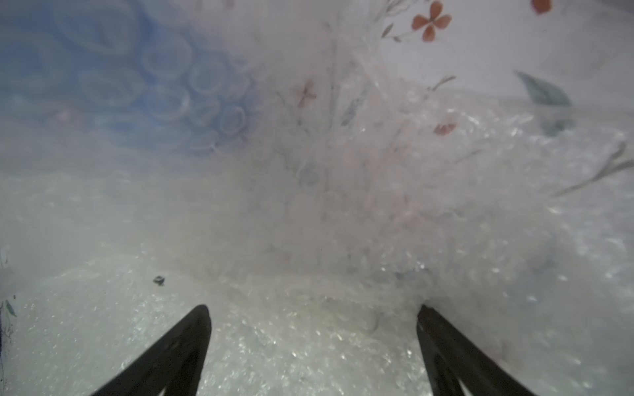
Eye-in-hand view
* **3D distance between the surface at [487, 22] and the surface at [285, 70]:** 0.091m
* **true distance the surface at [263, 107] to the surface at [520, 61]:** 0.116m
* **depth reading for the surface at [319, 191]:** 0.117m
* **d(the surface at [379, 206], the surface at [207, 269]):** 0.120m
